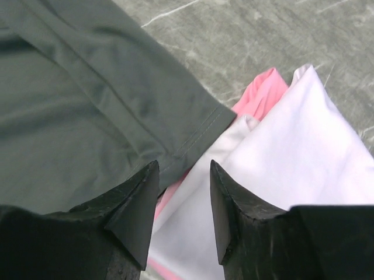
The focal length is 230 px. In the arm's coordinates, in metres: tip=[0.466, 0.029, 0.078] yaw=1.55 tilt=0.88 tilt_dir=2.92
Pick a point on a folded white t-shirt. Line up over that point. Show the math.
Folded white t-shirt: at (292, 158)
Spot straight below the gripper: (172, 159)
Offset right in the picture ≈ 0.099 m
Offset up in the picture ≈ 0.002 m
Picture right, in the arm's axes = (cos(yaw), sin(yaw)) = (cos(1.55), sin(1.55)) = (0.021, 1.000)
Picture up, in the arm's axes = (-sin(yaw), cos(yaw)) = (-1.000, 0.021)
Move = offset right × picture right + offset up × picture up = 0.099 × (0.021, 1.000) + 0.002 × (-1.000, 0.021) = (0.000, 0.099) m
New position = tip + move = (0.466, 0.029) + (0.000, 0.099) = (0.466, 0.128) m
Distance to move = √(0.000² + 0.099²) = 0.099 m
Lined up to begin with (within 0.02 m)? 0.099 ≥ 0.02, so no
